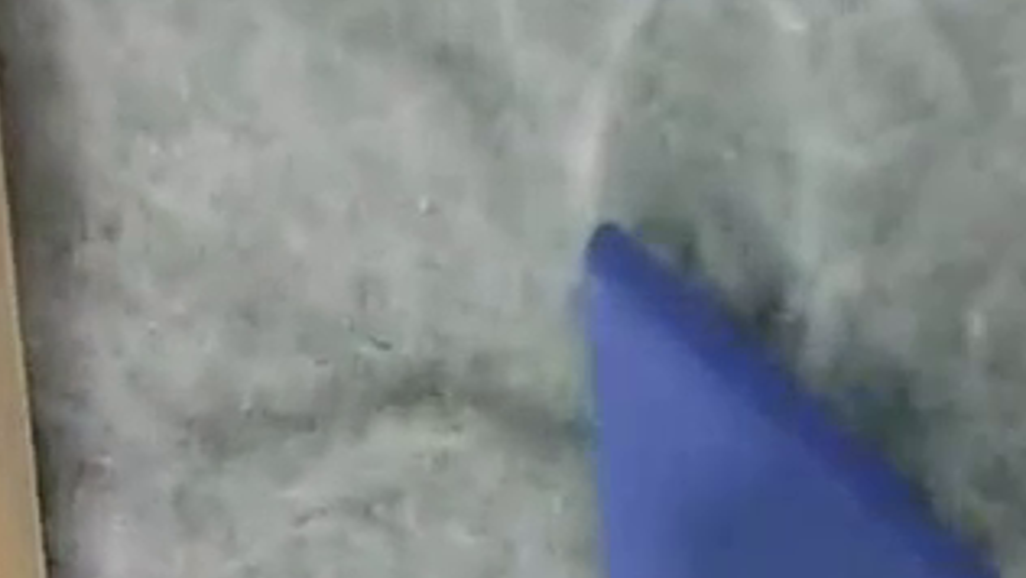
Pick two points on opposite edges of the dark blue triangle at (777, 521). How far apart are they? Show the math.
Real span ≈ 2.9 cm
Endpoints: (603, 535), (933, 510)
Span in the image = √((933 − 603)² + (535 − 510)²) = 331 px
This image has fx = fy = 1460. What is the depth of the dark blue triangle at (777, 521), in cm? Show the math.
Depth = focal length × real span / span in the image = 1460 × 2.9 / 331 = 12.8 cm
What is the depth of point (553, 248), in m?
0.124
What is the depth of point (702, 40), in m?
0.113
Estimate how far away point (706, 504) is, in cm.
12.3
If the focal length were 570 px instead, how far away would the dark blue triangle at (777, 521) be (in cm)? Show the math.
Depth = focal length × real span / span in the image = 570 × 2.9 / 331 = 5.0 cm
